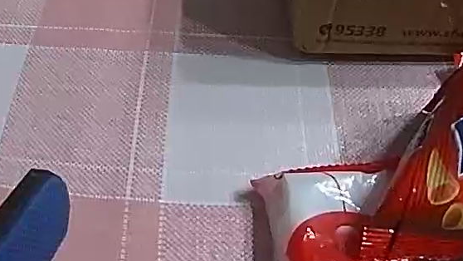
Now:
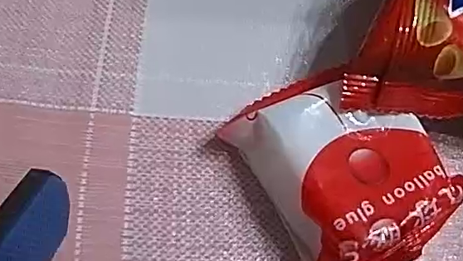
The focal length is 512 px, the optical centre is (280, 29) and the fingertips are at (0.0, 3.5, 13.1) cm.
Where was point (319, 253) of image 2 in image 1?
out of view
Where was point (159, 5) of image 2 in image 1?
[179, 110]
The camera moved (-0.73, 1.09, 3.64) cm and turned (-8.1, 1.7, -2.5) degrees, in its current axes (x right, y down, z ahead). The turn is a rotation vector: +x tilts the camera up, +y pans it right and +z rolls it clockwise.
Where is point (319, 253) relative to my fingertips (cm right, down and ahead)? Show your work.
In image 1: out of view, so can't triangulate
Depth ≈ 12.3 cm
Right of the camera ≈ 1.0 cm
Down from the camera ≈ 5.8 cm
From the fingertips = (right, down, depth) - fingertips = (1.0, 5.8, 12.3) - (0.0, 3.5, 13.1) = (1.0, 2.3, -0.8) cm
Would the fingertips close on that exact spot? no
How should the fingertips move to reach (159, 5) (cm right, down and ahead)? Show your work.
In image 1: (179, 110)
Lens distortion: too large to triangulate
Depth ≈ 18.4 cm
Right of the camera = (x - centre x) × depth / focal length = (159 - 280) × 18.4 / 512 = -4.3 cm
Down from the camera = (y - centre y) × depth / focal length = (5 - 29) × 18.4 / 512 = -0.9 cm
From the fingertips = (right, down, depth) - fingertips = (-4.3, -0.9, 18.4) - (0.0, 3.5, 13.1) = (-4.3, -4.4, 5.3) cm
Would the fingertips close on that exact spot? no
